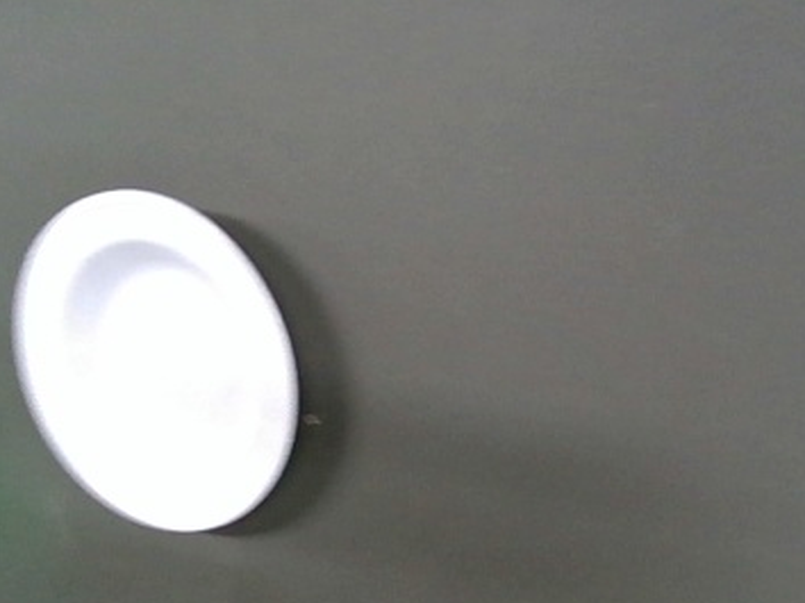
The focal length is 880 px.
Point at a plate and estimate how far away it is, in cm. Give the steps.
Location: (153, 349)
Edges: (76, 202), (234, 520)
Apparent span = √((234 − 76)² + (520 − 202)²) = 355 px
Actual span ≈ 22.1 cm
Distance from the camera = focal length × actual span / apparent span = 880 × 22.1 / 355 = 54.8 cm
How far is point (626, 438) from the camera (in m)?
0.48
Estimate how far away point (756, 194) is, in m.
0.43
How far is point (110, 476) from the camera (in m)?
0.60
